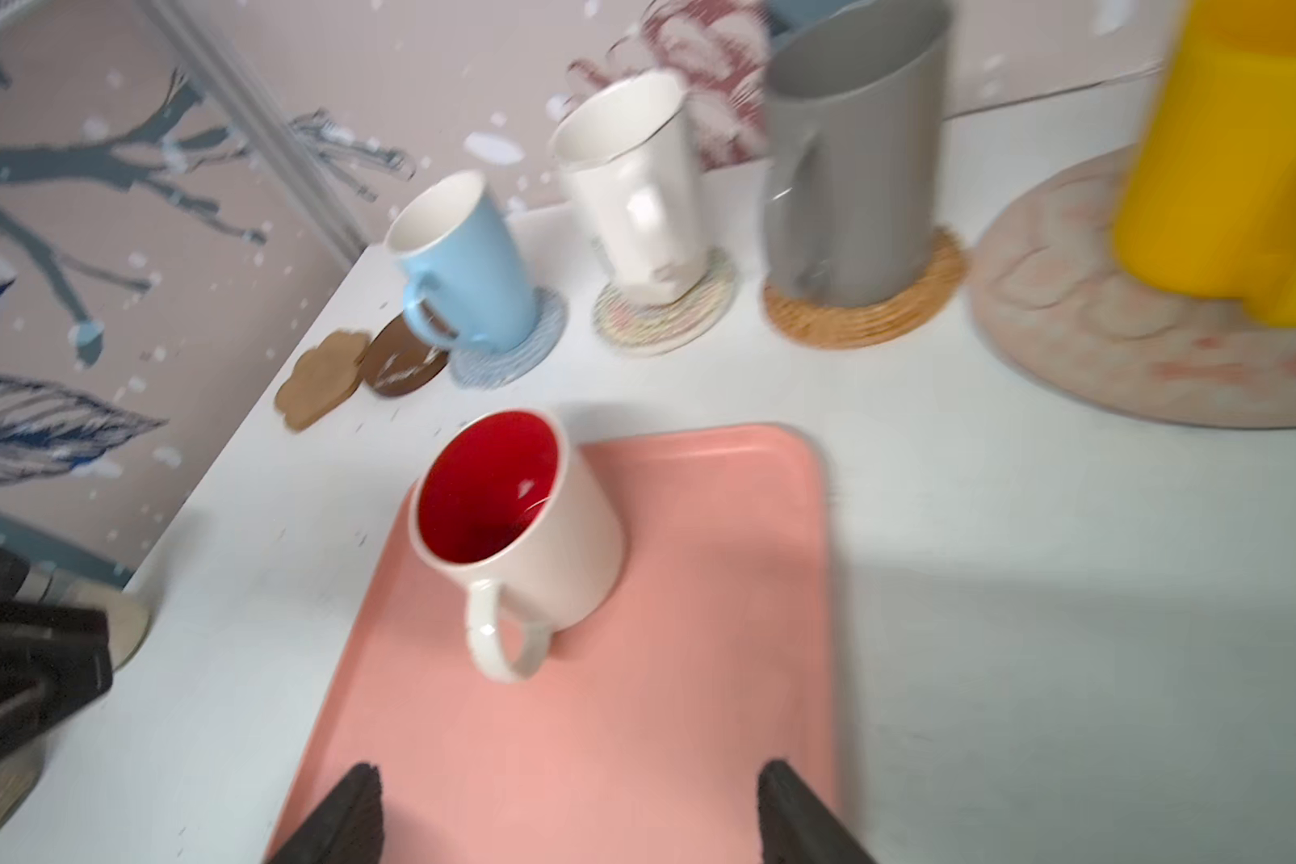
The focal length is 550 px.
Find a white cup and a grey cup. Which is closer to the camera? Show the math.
White cup: at (622, 156), depth ≈ 29.0 cm
Grey cup: at (880, 119), depth ≈ 23.3 cm
Depths: 23.3 < 29.0
Closer: grey cup
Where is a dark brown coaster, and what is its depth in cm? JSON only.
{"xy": [401, 365], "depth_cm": 48.8}
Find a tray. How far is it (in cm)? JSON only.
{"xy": [568, 789], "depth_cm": 24.5}
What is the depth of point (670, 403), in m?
0.344
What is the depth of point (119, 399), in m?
0.560
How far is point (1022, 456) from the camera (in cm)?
23.9
